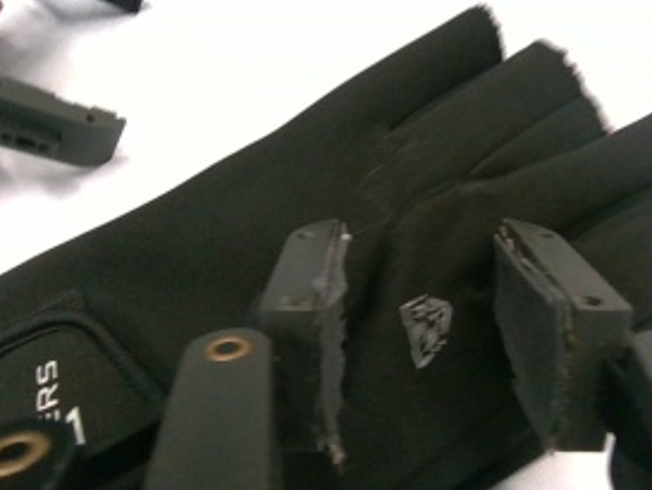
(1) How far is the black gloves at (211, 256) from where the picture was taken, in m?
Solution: 0.145m
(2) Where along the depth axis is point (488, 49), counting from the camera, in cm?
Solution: 15.7cm
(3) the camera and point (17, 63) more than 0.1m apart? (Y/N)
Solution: Y
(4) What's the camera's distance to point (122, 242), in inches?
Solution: 6.0in
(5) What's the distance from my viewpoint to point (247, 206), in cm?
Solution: 15.2cm
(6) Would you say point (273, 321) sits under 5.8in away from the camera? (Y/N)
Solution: Y
